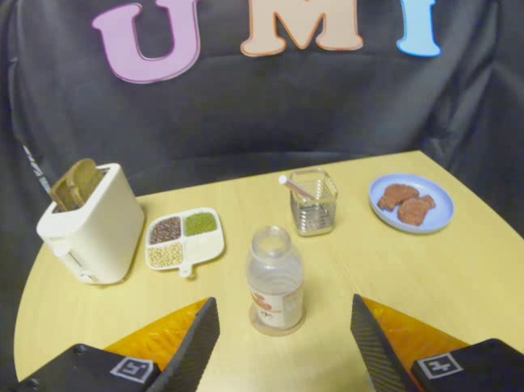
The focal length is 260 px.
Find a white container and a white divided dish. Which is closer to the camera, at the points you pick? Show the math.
White container: at (275, 264), depth: about 24.8 cm
White divided dish: at (175, 254), depth: about 44.1 cm
Compare the depths: 24.8 < 44.1
Answer: white container
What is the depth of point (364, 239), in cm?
49.7
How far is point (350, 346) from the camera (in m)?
0.310
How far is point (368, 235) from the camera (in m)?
0.505
